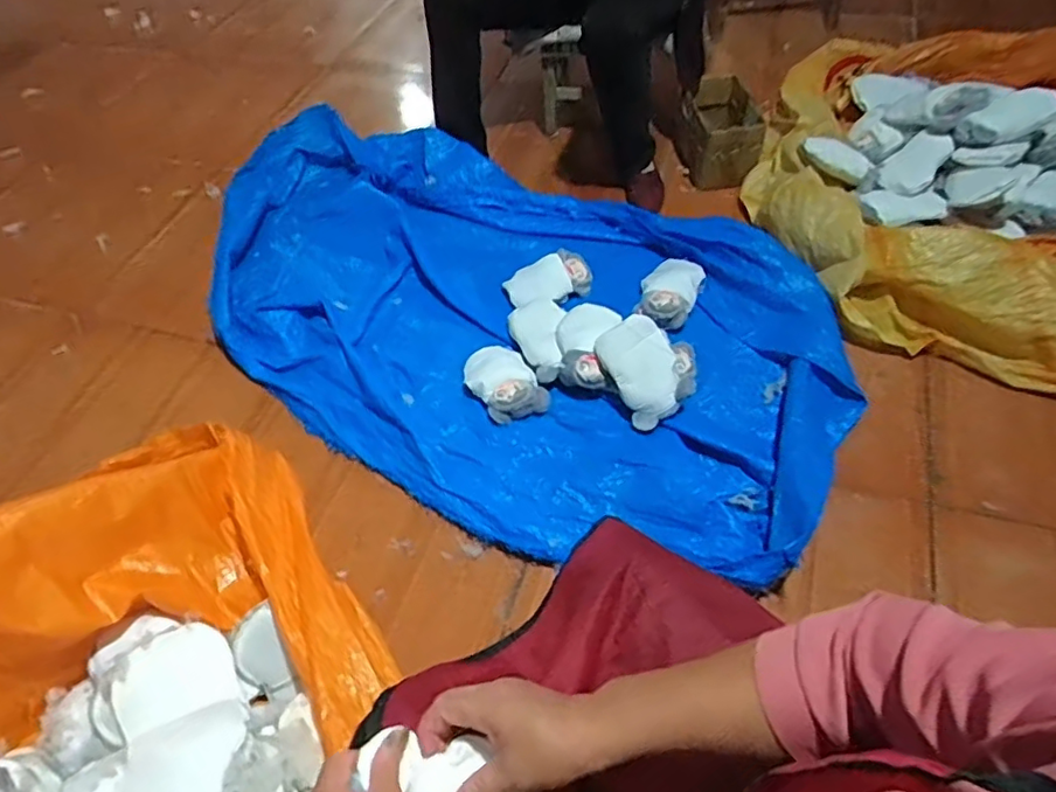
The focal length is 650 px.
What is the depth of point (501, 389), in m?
1.25
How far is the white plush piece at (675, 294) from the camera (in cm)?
139.6
